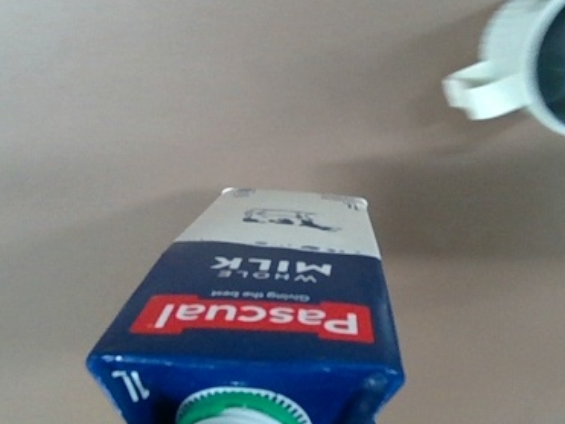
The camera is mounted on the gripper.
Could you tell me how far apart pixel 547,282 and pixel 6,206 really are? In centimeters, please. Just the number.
40.1
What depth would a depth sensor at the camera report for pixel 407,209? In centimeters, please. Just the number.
41.8
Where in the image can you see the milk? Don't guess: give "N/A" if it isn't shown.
259,359
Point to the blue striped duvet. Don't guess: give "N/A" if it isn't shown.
N/A
